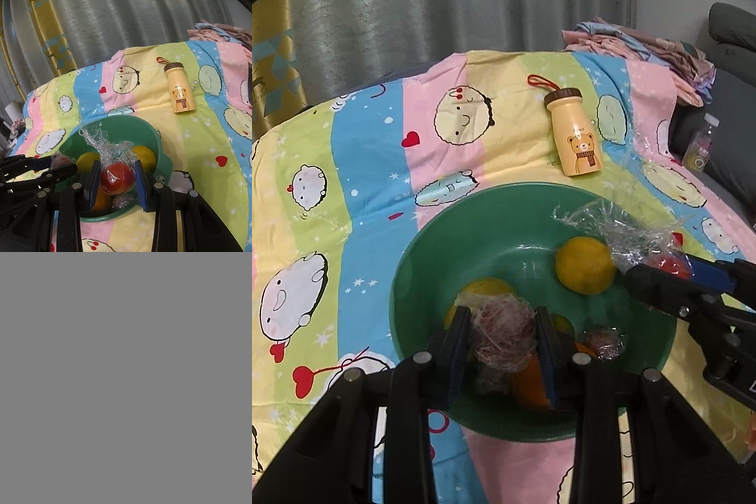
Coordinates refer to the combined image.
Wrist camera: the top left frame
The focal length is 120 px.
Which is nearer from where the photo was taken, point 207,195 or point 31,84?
point 207,195

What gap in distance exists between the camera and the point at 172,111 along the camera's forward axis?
0.337 meters

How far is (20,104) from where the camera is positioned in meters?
0.921

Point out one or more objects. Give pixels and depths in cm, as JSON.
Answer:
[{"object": "cling-wrapped tomato", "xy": [118, 179], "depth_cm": 9.6}, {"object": "green bowl", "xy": [163, 156], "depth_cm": 13.9}]

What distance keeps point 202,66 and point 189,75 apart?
7.0cm

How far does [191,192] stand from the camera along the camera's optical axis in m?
0.065

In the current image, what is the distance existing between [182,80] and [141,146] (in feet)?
0.712

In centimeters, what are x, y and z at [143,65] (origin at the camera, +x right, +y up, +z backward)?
(6.0, 20.1, -35.6)

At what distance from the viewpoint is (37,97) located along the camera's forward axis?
49.9 cm

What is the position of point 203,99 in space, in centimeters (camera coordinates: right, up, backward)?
(26.1, 9.2, -33.6)

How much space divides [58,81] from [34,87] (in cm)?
66.7

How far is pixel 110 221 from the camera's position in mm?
146

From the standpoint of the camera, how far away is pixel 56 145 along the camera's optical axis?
37.2 cm

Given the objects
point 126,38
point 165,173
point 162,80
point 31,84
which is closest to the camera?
point 165,173

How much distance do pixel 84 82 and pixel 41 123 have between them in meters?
0.347

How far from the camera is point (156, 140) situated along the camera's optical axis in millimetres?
168

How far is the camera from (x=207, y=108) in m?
0.306

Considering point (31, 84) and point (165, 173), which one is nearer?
point (165, 173)
